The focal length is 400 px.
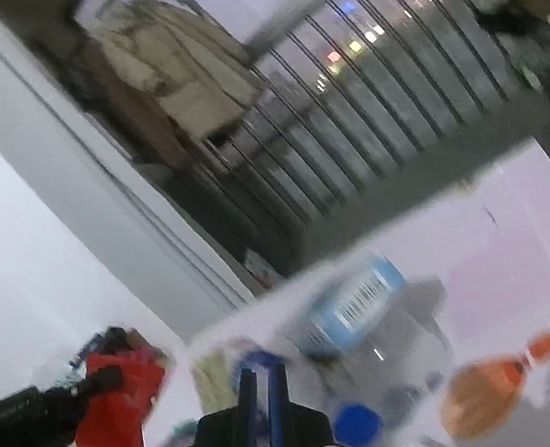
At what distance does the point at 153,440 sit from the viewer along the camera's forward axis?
49.0 cm

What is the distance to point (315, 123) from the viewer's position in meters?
2.30

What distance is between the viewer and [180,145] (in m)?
1.92

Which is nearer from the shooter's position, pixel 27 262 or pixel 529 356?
pixel 529 356

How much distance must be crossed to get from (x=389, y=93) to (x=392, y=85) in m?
0.05

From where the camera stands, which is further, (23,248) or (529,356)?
(23,248)

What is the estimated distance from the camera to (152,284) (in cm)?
133.1

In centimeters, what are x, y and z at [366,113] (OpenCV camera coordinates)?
(51.9, -63.9, 216.6)

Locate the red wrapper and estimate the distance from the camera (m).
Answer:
(114, 418), 0.237 m

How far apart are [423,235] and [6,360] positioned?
1614 millimetres

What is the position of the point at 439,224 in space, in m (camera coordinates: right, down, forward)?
(0.185, -0.003, 0.420)

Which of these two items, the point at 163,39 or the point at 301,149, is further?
the point at 301,149

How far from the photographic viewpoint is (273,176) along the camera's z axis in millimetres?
2553

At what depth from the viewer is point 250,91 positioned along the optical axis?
75.93 inches

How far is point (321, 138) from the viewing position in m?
2.33

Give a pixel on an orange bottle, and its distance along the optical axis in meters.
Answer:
(482, 394), 0.214 meters

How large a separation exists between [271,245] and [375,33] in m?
1.35

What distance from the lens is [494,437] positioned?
0.18 metres

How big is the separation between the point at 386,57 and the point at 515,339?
80.78 inches

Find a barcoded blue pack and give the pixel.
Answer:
[359, 304]
